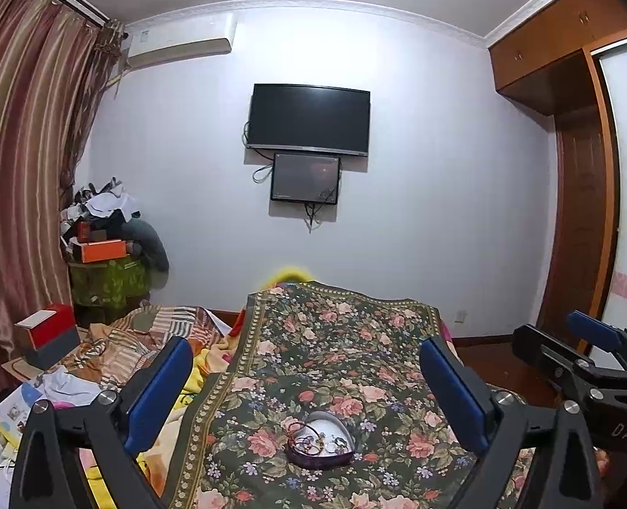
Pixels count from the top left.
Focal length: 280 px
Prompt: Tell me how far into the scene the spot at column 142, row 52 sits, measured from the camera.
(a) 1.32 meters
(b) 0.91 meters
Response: a

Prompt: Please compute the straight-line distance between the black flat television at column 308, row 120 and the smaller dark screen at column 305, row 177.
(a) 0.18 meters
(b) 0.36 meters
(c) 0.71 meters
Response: b

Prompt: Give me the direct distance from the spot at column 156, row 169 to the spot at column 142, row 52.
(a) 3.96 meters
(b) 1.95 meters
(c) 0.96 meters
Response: c

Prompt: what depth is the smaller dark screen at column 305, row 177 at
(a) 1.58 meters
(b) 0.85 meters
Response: a

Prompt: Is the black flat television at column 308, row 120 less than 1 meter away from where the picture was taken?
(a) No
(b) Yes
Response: a

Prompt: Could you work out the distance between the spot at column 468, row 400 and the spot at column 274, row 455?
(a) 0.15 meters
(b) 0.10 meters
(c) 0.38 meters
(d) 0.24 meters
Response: c

